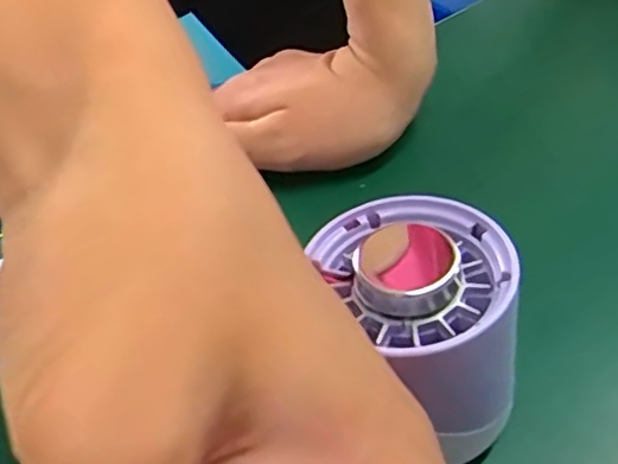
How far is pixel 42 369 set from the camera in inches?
4.23

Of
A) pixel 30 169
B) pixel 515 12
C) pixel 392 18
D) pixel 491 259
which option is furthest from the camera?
pixel 515 12

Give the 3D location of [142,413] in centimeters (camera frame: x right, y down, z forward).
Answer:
(-2.3, 2.6, 10.3)

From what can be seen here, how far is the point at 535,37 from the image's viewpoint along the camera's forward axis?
95.5 cm

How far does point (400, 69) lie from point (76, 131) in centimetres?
20.2

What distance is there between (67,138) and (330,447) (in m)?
0.075

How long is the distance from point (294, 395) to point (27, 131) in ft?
0.245

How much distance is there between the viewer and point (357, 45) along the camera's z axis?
0.322m

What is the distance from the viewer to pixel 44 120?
14.0 centimetres

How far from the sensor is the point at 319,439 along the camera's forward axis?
0.121 m

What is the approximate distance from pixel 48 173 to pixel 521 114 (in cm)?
102.7

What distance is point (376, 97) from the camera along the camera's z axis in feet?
1.044

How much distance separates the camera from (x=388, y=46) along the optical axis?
1.011 feet

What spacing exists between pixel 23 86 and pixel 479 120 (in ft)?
3.619

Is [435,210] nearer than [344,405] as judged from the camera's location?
No

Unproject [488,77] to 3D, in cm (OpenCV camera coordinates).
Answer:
(30.3, -26.1, 111.2)

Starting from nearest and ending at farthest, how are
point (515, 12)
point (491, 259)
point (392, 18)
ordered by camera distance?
1. point (491, 259)
2. point (392, 18)
3. point (515, 12)

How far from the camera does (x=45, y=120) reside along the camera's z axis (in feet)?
0.459

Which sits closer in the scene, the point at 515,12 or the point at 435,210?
the point at 435,210

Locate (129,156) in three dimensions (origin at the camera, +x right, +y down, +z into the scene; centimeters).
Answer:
(-3.1, -1.3, 12.4)

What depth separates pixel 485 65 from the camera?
111.4 cm

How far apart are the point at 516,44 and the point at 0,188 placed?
0.990 meters

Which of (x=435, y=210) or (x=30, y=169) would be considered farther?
(x=435, y=210)
